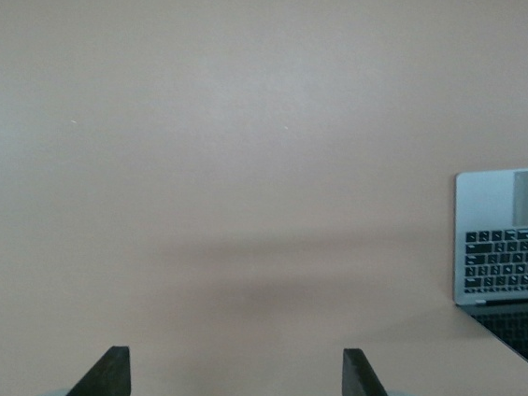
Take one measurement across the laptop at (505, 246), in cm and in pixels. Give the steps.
Actual span ≈ 24.9 cm
Endpoints: (505, 170), (505, 343)
Apparent span = 343 - 170 = 173 px
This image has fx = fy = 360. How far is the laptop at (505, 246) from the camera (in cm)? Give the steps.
Depth = focal length · actual span / apparent span = 360 · 24.9 / 173 = 51.8 cm
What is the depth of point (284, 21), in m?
0.52
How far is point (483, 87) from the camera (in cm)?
52.1
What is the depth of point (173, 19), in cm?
52.5
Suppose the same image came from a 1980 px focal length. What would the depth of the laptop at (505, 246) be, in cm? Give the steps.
Depth = focal length · actual span / apparent span = 1980 · 24.9 / 173 = 285.0 cm
